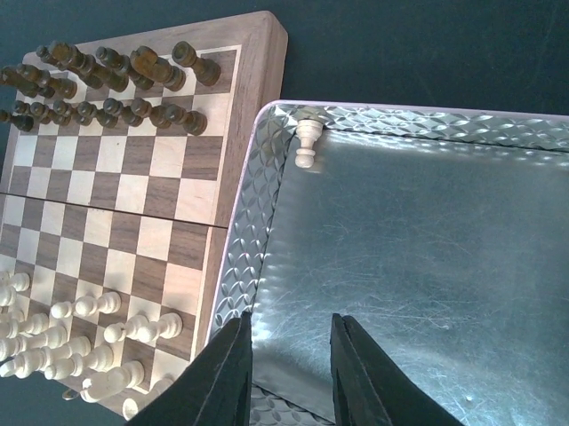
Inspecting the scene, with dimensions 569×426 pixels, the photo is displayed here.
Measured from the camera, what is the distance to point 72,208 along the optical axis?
0.943 feet

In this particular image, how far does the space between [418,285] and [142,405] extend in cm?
19.7

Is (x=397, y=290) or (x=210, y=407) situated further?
(x=397, y=290)

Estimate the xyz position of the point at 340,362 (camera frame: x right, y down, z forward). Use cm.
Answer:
(1.3, 3.4, 7.9)

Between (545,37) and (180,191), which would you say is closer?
(545,37)

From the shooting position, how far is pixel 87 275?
272 millimetres

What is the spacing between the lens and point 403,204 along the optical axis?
0.194 meters

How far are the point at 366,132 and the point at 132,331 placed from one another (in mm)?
197

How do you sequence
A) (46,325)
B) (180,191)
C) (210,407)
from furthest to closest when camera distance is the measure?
(46,325)
(180,191)
(210,407)

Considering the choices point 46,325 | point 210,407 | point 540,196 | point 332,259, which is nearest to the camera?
point 210,407

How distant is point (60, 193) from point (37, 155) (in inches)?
2.18

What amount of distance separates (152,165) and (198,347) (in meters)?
0.130

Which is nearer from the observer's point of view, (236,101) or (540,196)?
(540,196)

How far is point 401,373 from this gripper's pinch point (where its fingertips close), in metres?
0.040

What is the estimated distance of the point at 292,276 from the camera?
21.8cm

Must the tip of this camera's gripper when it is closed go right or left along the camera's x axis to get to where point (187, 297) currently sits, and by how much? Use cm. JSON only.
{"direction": "left", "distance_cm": 6.4}

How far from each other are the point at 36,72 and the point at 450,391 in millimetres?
361

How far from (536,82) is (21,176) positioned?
0.405 meters

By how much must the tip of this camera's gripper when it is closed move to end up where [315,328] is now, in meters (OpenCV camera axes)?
(0.018, 0.036, 0.113)

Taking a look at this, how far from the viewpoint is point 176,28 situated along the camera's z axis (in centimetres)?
25.6

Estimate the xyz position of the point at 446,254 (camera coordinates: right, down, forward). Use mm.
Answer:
(87, 21, 181)

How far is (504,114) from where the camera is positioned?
0.137m

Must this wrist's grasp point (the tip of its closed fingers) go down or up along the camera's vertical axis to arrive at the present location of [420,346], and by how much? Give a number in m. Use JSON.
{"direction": "down", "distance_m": 0.037}

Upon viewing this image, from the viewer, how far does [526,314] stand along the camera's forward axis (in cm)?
16.3

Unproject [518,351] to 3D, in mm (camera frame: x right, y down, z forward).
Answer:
(113, 65, 163)

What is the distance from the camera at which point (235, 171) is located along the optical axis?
8.60 inches

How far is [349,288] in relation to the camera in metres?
0.202
